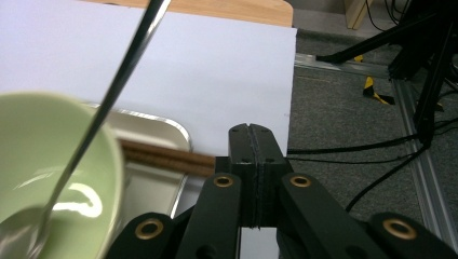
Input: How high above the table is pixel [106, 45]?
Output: It's 0.0 inches up.
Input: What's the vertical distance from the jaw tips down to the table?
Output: The tips are 2.2 inches up.
